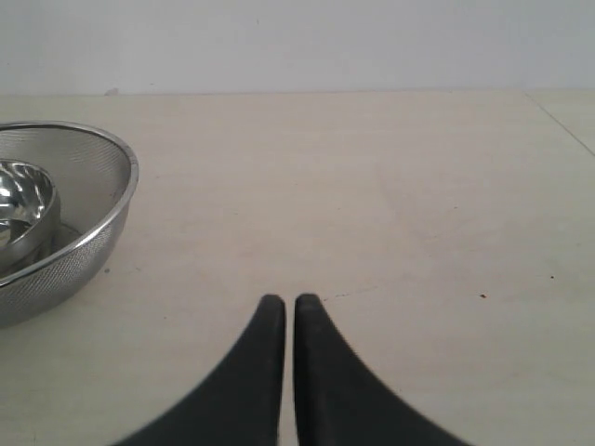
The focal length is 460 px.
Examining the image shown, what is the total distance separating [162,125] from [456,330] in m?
0.430

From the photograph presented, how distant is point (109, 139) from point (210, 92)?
30.0 cm

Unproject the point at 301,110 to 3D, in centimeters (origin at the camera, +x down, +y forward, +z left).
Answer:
(-12.6, 61.8, -0.7)

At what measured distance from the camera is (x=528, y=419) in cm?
25.9

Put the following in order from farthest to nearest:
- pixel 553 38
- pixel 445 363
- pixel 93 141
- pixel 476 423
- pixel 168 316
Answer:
pixel 553 38 → pixel 93 141 → pixel 168 316 → pixel 445 363 → pixel 476 423

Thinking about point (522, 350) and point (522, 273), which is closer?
point (522, 350)

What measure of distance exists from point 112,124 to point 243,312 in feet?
1.230

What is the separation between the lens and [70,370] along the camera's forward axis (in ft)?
0.947

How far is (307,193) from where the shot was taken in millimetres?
449

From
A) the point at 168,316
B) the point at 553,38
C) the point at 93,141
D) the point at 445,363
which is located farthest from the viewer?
the point at 553,38

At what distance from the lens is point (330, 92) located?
670 mm

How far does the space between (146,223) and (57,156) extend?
0.101 meters

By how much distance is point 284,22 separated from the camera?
2.009 ft

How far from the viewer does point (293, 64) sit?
0.647m

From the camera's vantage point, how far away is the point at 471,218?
1.354 feet

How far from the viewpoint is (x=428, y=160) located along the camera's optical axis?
0.500m

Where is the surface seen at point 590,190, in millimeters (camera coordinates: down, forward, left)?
(-13, 450, -286)

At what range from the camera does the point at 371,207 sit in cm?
42.9

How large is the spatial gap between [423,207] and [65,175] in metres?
0.325

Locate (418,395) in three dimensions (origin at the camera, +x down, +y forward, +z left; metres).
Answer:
(0.113, 0.271, -0.072)

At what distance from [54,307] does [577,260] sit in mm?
387

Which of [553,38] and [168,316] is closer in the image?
[168,316]
